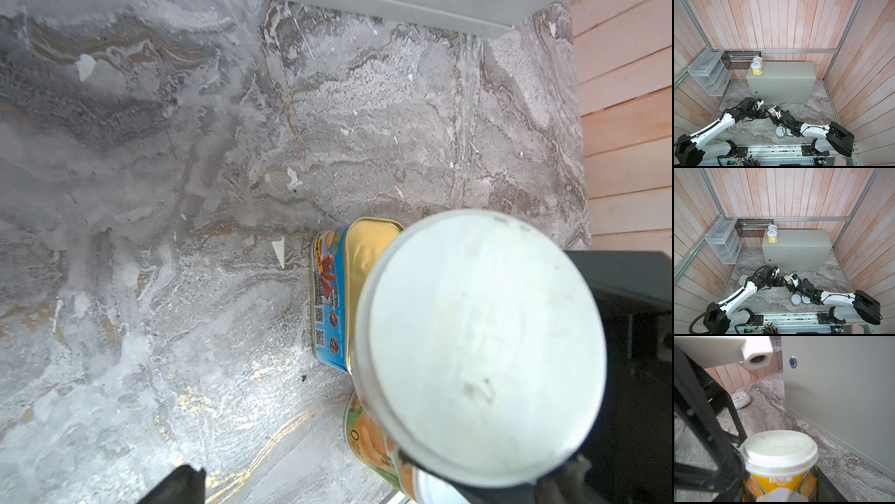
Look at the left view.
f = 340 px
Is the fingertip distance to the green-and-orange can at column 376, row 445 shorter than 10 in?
yes
